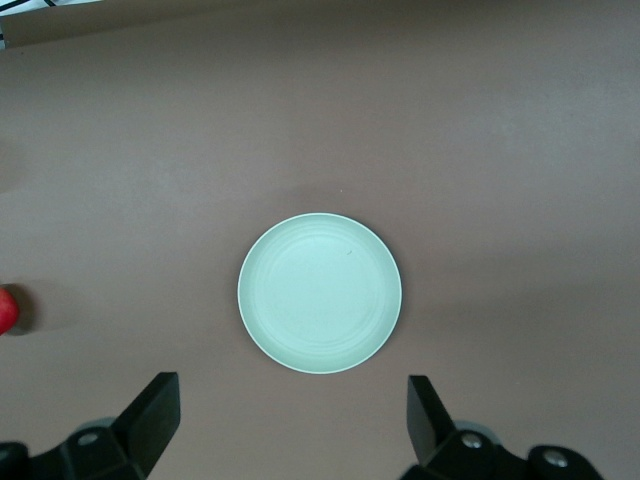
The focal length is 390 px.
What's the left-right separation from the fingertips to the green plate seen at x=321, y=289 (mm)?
13 mm to the right
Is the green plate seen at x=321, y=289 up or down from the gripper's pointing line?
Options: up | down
down
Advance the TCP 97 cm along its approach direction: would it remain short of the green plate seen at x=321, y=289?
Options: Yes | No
No
